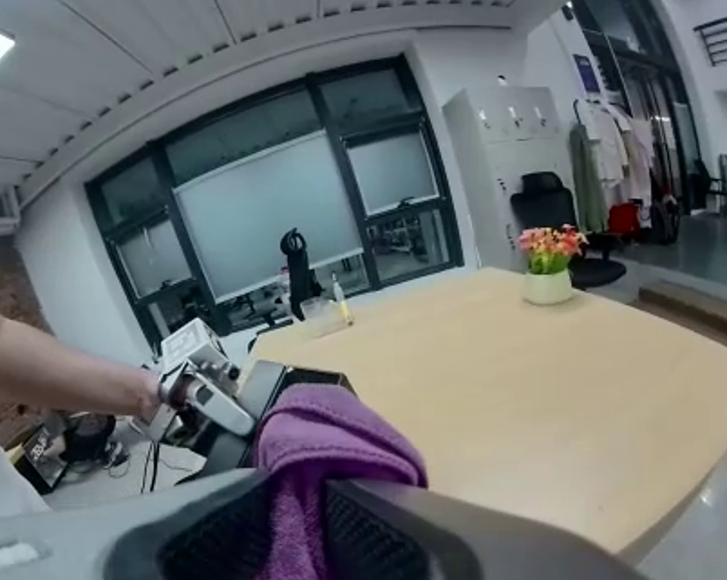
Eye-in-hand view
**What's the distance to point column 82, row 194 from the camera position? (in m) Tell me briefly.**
Roughly 1.9m from the viewpoint.

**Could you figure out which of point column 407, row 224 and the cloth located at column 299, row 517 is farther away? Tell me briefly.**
Looks like point column 407, row 224.

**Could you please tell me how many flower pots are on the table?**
There is one flower pot on the table.

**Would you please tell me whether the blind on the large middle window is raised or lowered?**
The blind on the large middle window is lowered over most of the glass.

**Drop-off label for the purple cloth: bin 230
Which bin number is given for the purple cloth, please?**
Bin 230

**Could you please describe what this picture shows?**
A gripper holds a purple cloth beside a light wooden table with a pot of colourful flowers, in a room with dark-framed windows, a pale cabinet, an office chair and hanging clothes, while a person's arm reaches in from the left.

